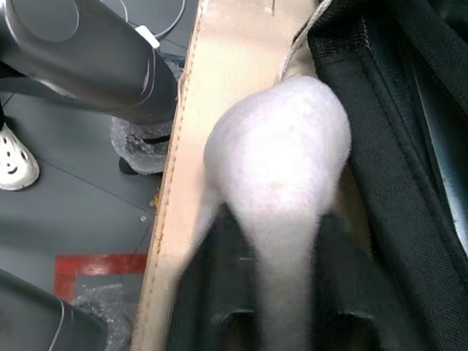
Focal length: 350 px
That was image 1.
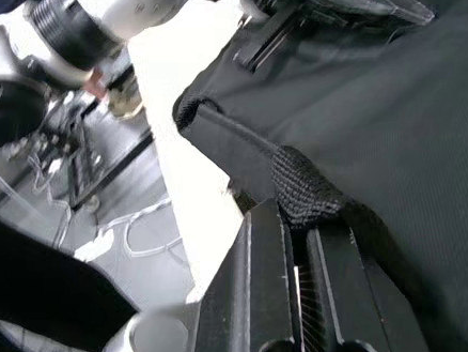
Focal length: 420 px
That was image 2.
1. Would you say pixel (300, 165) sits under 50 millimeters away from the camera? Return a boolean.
false
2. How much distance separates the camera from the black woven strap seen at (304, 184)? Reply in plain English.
From the lens, the black woven strap seen at (304, 184) is about 87 millimeters away.
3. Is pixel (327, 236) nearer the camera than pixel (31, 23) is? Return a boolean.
true
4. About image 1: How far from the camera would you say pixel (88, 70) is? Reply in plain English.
Pixel (88, 70) is at a depth of 300 millimeters.
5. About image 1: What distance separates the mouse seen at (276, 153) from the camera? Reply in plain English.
The mouse seen at (276, 153) has a depth from the camera of 76 millimeters.
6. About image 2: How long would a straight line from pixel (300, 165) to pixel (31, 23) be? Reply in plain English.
From pixel (300, 165) to pixel (31, 23) it is 274 millimeters.
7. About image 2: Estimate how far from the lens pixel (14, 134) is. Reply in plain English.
The z-distance from the camera to pixel (14, 134) is 313 millimeters.
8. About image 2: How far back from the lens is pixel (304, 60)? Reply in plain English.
The range from the camera to pixel (304, 60) is 223 millimeters.
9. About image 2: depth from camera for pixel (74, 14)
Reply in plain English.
The z-distance from the camera to pixel (74, 14) is 286 millimeters.
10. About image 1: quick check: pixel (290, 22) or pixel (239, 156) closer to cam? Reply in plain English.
Looking at pixel (290, 22) and pixel (239, 156), the camera sits closer to pixel (239, 156).
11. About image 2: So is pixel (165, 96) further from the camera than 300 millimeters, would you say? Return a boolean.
true
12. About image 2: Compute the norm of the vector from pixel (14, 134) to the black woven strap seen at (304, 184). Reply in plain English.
The straight-line distance between pixel (14, 134) and the black woven strap seen at (304, 184) is 289 millimeters.
